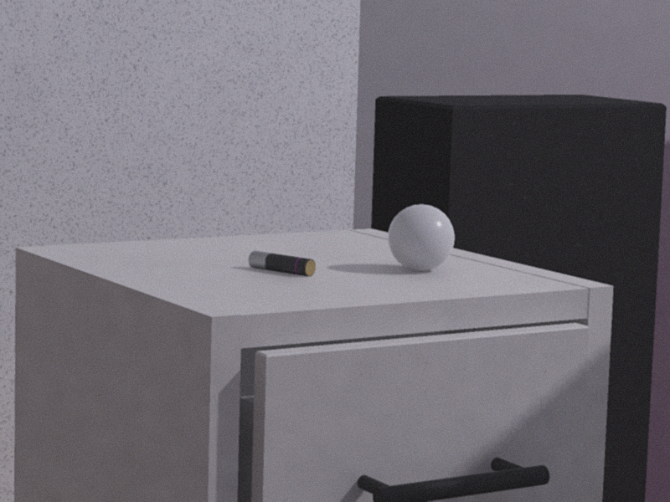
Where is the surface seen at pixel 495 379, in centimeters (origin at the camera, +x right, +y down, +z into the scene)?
(8.9, 7.1, 105.9)

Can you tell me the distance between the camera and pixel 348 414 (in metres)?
1.010

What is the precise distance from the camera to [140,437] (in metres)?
1.051

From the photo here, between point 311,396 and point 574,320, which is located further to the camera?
point 574,320

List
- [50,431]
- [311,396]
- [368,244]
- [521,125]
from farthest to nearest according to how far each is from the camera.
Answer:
[521,125] → [368,244] → [50,431] → [311,396]

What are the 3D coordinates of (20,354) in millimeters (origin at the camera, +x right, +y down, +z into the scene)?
(-197, 65, 1193)

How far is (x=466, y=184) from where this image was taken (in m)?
2.244

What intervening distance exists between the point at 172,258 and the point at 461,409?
22.3 cm

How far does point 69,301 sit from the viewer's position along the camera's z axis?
44.23 inches

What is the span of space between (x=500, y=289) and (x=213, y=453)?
0.671 feet

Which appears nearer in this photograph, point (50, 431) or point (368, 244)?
point (50, 431)

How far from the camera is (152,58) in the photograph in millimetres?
1854

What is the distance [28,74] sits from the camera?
1790mm

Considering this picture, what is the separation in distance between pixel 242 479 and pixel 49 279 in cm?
21.0

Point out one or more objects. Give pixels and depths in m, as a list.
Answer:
- battery (282, 263): 1.118 m

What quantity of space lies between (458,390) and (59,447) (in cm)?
25.8

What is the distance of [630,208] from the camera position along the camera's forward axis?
7.800ft

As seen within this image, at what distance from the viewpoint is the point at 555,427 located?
1086 millimetres
